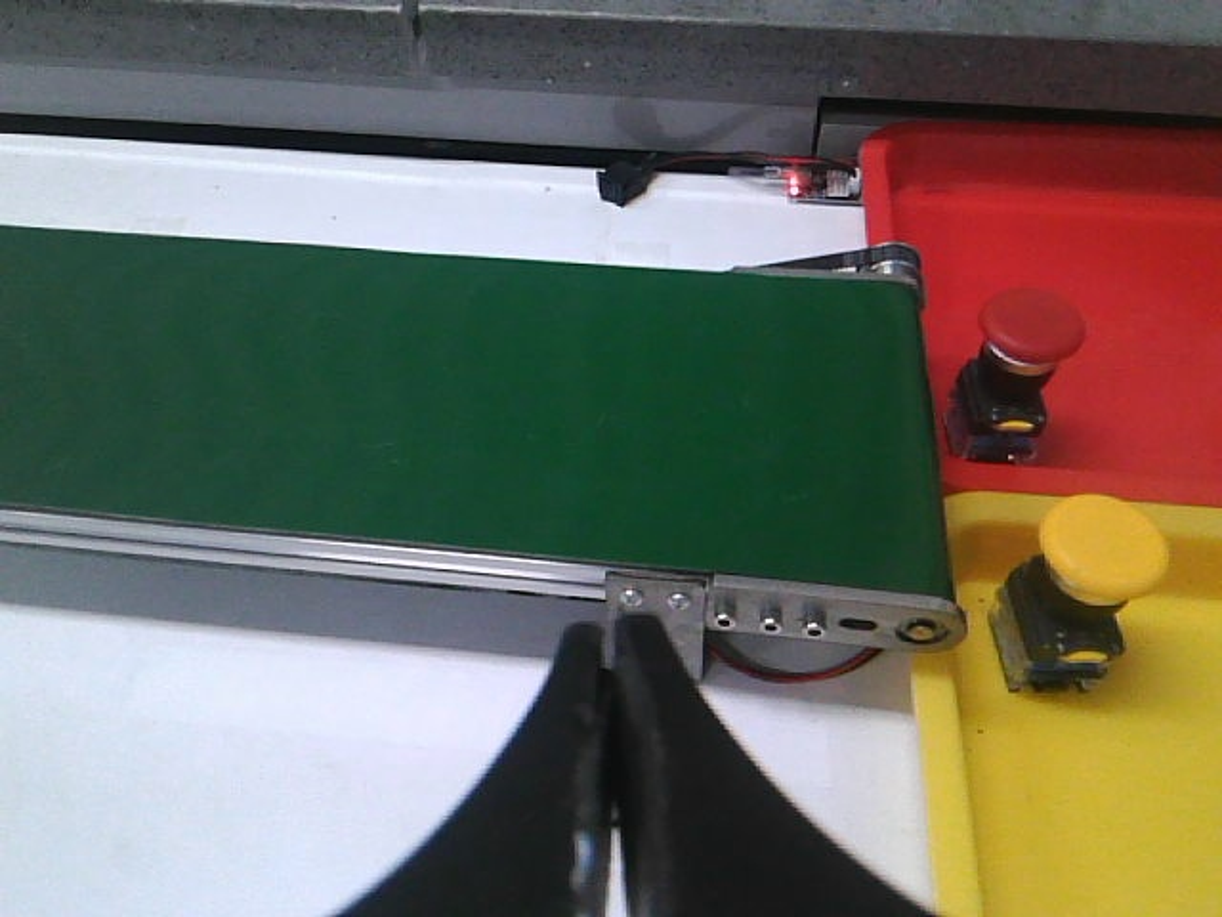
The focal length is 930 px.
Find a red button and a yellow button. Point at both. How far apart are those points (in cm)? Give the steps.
Red button: at (1022, 352), depth ≈ 34.6 cm
Yellow button: at (1089, 575), depth ≈ 28.2 cm
Difference across the image ≈ 7.3 cm
Depth difference = 34.6 − 28.2 = 6.4 cm
Distance = √(difference across the image² + depth difference²) = √(7.3² + 6.4²) = 9.7 cm
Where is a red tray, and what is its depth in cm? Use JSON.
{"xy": [1127, 213], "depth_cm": 50.4}
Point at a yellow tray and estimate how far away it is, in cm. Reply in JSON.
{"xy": [1070, 805], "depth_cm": 31.0}
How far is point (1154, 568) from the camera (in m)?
0.28
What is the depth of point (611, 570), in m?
0.30
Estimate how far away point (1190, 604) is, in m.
0.36
